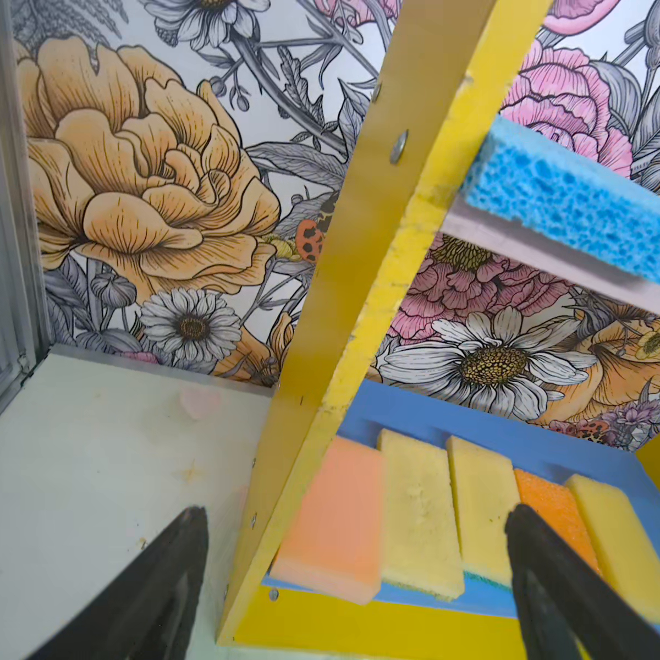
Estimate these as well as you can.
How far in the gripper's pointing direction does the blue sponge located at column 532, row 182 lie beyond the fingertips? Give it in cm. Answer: Estimated 3.6 centimeters.
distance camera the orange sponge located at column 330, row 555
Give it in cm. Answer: That's 24.9 centimeters.
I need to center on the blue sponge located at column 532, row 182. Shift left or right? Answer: The blue sponge located at column 532, row 182? right.
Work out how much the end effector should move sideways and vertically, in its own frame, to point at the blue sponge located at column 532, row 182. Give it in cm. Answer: Aligning the claw with the blue sponge located at column 532, row 182 in the tool frame takes 4.5 centimeters to the right and 7.4 centimeters up.
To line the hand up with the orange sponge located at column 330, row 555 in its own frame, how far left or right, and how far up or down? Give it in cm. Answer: Move 1.7 centimeters to the left and 15.7 centimeters down.
